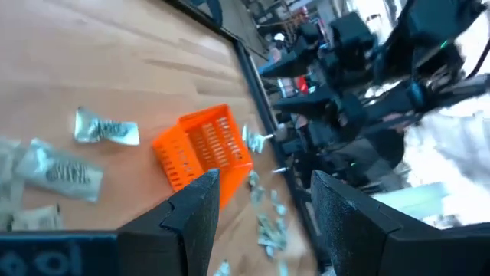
What's the approach-axis offset to the orange bin at (201, 146) from the fingertips? [inches]
Answer:
Approximately 10.8 inches
What's the sideways correction so the jaws line up with the orange bin at (201, 146)? [inches]
Answer:
Left: 3.3 inches
